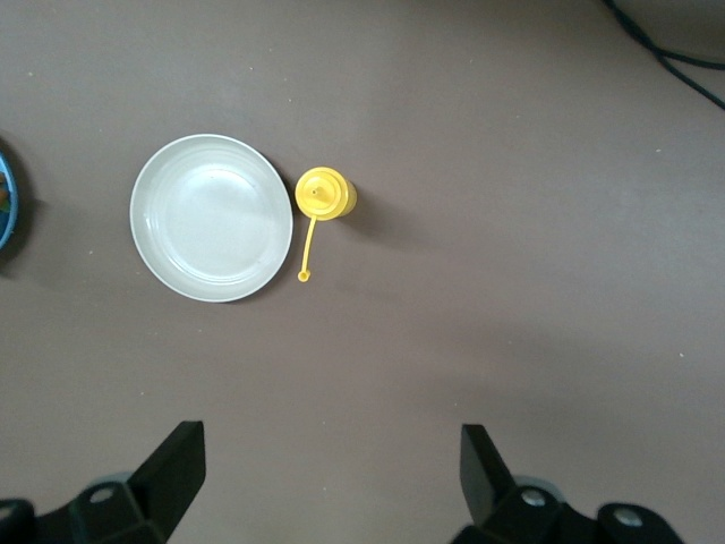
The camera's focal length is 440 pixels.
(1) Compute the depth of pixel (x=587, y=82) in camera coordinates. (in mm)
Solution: Approximately 496 mm.
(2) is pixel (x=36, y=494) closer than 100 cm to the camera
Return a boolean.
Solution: true
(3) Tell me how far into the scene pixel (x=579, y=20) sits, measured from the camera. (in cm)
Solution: About 49 cm.
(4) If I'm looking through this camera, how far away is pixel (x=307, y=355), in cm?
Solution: 57 cm.
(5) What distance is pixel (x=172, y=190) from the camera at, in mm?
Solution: It's 534 mm away.
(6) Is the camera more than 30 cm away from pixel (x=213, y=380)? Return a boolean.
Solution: true
